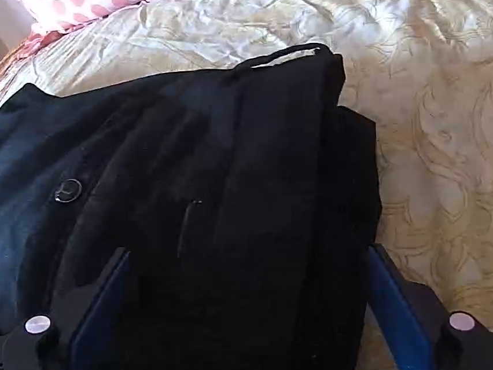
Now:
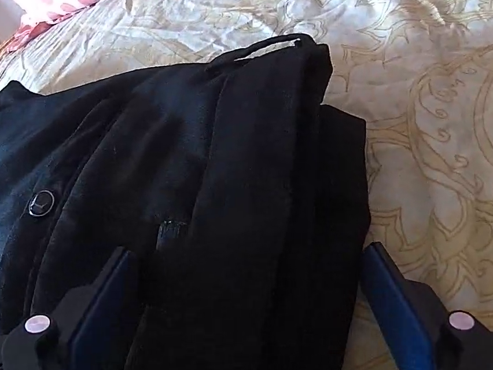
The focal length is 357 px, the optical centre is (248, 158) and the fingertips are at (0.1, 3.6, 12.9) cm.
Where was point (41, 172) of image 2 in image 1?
[67, 163]
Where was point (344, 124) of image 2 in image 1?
[357, 125]
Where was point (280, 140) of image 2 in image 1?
[301, 137]
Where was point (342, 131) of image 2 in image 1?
[356, 131]
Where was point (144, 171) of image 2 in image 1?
[171, 165]
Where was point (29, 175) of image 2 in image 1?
[52, 166]
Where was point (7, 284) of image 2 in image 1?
[31, 265]
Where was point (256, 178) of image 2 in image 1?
[279, 169]
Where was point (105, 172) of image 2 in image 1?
[136, 161]
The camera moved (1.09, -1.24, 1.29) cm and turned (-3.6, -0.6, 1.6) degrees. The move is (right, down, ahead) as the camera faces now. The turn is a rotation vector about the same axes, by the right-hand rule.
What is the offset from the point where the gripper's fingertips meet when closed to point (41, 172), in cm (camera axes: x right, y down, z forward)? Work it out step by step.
Same point in image 1: (67, 163)
Lens distortion: too large to triangulate
Depth by eye ≈ 16.3 cm
Right of the camera ≈ -10.8 cm
Down from the camera ≈ 0.7 cm
From the fingertips = (right, down, depth) - fingertips = (-10.8, 0.7, 16.3) - (0.1, 3.6, 12.9) = (-10.9, -2.9, 3.4) cm
Between the fingers? no
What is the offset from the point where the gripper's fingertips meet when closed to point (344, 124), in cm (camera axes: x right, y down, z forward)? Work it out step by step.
Same point in image 1: (357, 125)
Lens distortion: small
With the camera's turn undone = (357, 125) rotated by (3.6, 0.6, -1.6) degrees = (361, 99)
Disparity in y = 99 - 124 = -25 px
Pixels from centre = 99 - 158 = -59 px
Depth = (focal length × move down - pixels from centre × move ahead) / disparity = (357 × (-1.24) - (-59) × 1.29) / (-25) = (-442.68 - (-76.11)) / (-25) = -366.57 / (-25) = 14.7 cm
Right of the camera = (x - centre x) × depth / focal length = (344 - 248) × 14.7 / 357 = 4.0 cm
Down from the camera = (y - centre y) × depth / focal length = (124 - 158) × 14.7 / 357 = -1.4 cm
From the fingertips = (right, down, depth) - fingertips = (4.0, -1.4, 14.7) - (0.1, 3.6, 12.9) = (3.9, -5.0, 1.8) cm
Between the fingers? no
